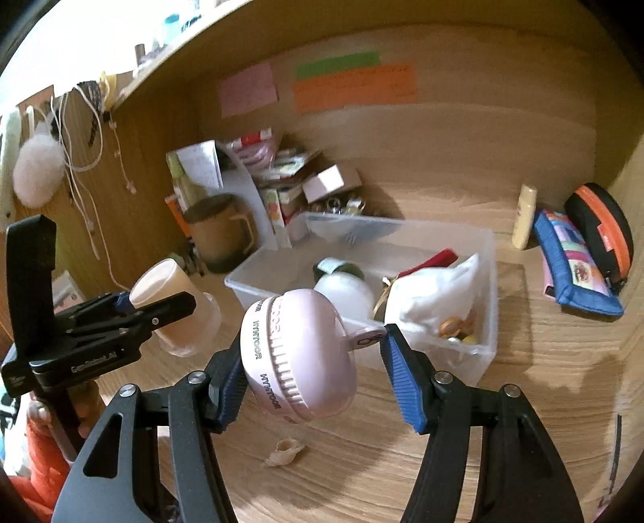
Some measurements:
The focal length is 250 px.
(1) what's the real distance the spot at pixel 108,308 to the spot at pixel 443,365
(Unit: centimeters) Just the number.
Solution: 29.0
(2) Work out how far the spot at pixel 443,365 is from the camera's viewpoint. (Unit: centimeters) Just the number.
Solution: 16.4
(3) Tell me the distance between the spot at pixel 382,239 and the spot at pixel 499,362. (Unit: centimeters) Just the number.
Solution: 20.6
(4) In this picture, how far from the camera is the spot at pixel 312,54? (Unit: centimeters) Just the number.
Solution: 29.5
(5) How far into the scene is the spot at pixel 114,308, counting from the camera? (Unit: centimeters) Just the number.
Solution: 17.0
(6) depth from camera for the spot at pixel 140,372
(Unit: centimeters) Just the number.
Solution: 25.5
(7) The spot at pixel 382,239 or the spot at pixel 499,362: which one is nearer the camera?
Solution: spot at pixel 499,362
(8) Give me the range from the camera to the spot at pixel 108,308. (Unit: centimeters) Just the number.
Solution: 16.4
